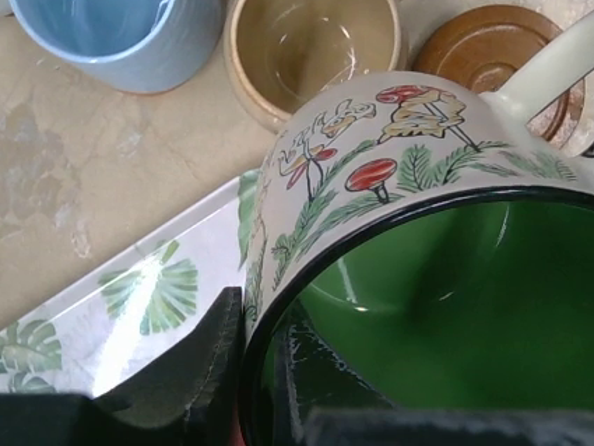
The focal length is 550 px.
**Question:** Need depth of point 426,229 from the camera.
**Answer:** The camera is 19.6 centimeters from point 426,229.

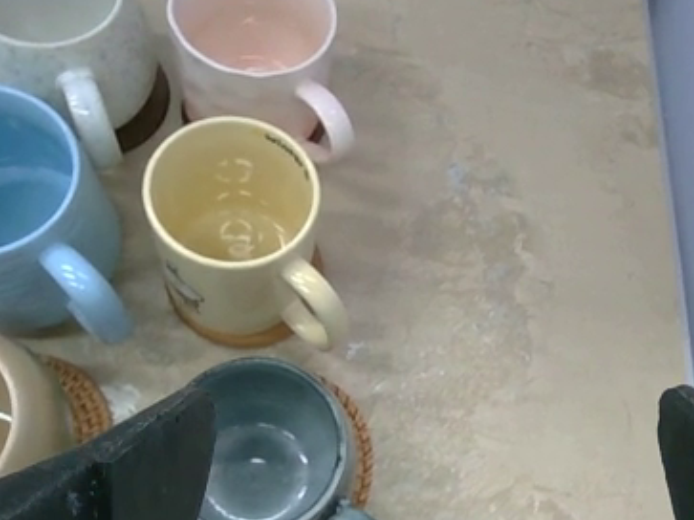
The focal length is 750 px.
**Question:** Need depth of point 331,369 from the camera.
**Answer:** The camera is 43.7 centimeters from point 331,369.

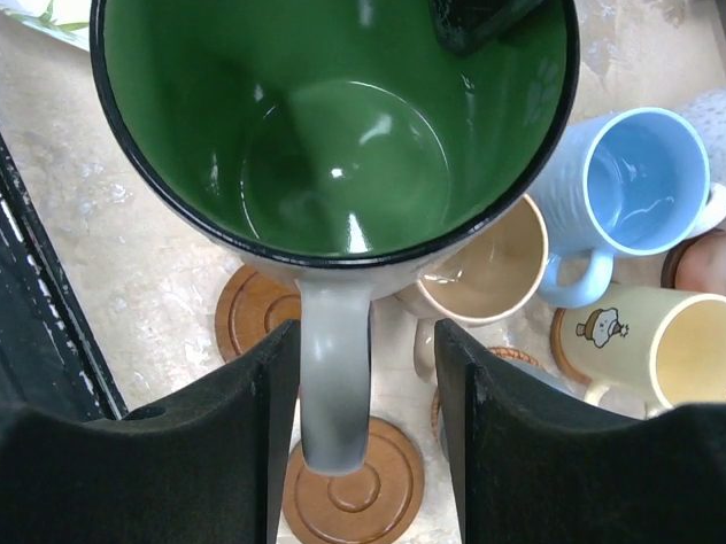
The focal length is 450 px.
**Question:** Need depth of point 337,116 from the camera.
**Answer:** The camera is 17.9 centimeters from point 337,116.

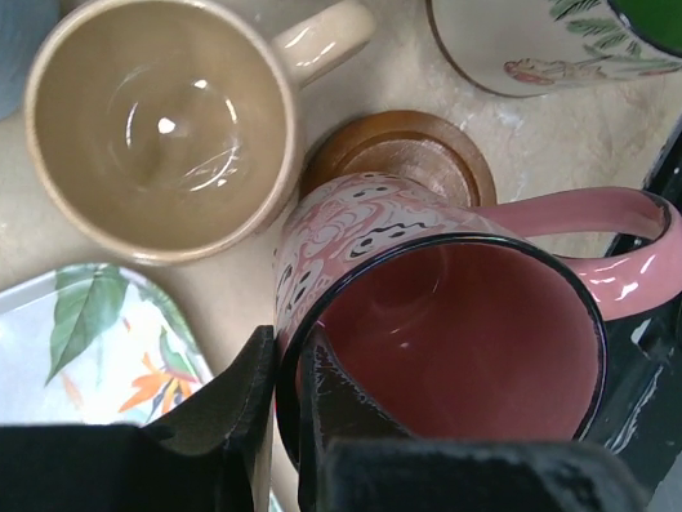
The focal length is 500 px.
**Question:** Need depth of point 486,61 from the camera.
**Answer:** The camera is 23.3 centimeters from point 486,61.

